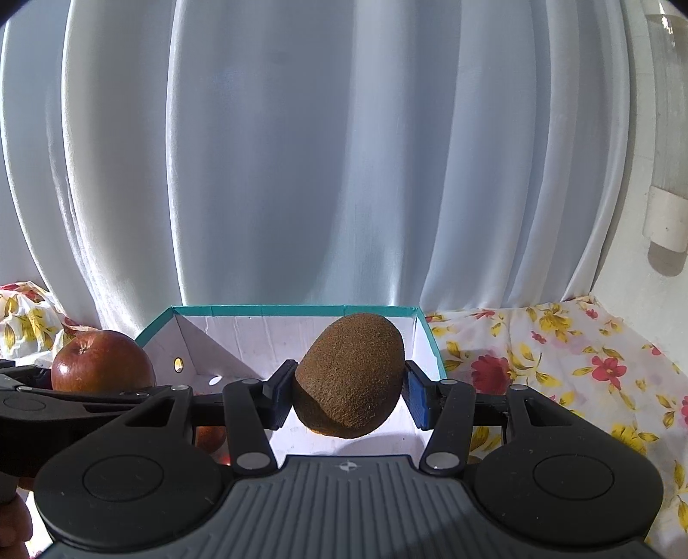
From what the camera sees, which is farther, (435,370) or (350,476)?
(435,370)

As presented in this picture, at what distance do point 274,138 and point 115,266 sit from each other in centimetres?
27.4

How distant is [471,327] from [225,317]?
350mm

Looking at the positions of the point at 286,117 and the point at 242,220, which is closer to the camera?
the point at 286,117

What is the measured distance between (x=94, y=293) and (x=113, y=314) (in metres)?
0.054

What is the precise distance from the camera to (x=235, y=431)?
6.7cm

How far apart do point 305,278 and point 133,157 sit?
286mm

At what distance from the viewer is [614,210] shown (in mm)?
429

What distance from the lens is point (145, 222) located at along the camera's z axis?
1.143 feet

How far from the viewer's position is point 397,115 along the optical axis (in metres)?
0.330

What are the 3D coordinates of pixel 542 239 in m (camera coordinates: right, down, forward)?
(0.309, -0.081, 0.440)

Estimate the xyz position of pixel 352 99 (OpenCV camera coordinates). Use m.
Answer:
(0.006, -0.221, 0.327)

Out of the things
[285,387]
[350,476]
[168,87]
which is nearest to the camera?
[350,476]

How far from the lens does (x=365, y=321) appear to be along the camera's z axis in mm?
136

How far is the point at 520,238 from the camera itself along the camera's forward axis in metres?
0.437

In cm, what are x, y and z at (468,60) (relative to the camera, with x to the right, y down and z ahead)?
(15.1, -28.6, 30.3)

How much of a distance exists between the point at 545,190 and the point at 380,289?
0.955 feet

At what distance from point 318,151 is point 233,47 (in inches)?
6.58

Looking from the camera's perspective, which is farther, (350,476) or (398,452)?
(398,452)

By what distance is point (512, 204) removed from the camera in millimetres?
401

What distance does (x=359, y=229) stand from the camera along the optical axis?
0.409 m

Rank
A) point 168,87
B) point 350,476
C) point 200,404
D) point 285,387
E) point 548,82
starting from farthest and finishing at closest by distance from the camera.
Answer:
point 548,82, point 168,87, point 285,387, point 200,404, point 350,476

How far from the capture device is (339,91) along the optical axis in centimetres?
32.1
